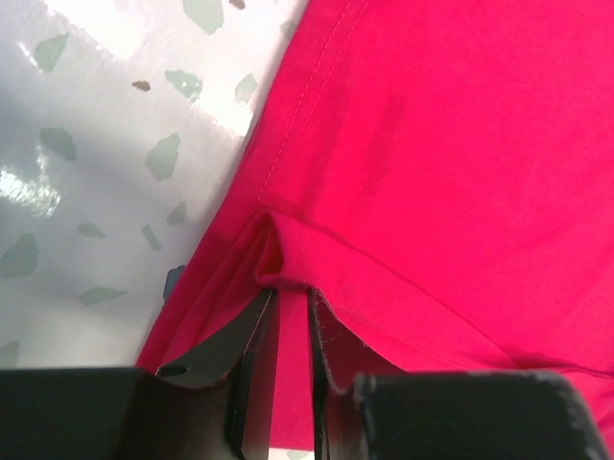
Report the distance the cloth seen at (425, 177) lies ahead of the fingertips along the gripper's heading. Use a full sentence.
Moving straight along its axis, the tool tip reaches the level of the cloth seen at (425, 177) after 5.6 centimeters.
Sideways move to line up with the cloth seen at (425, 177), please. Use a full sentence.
Measured sideways from the fingers, the position of the cloth seen at (425, 177) is 6.1 centimeters right.
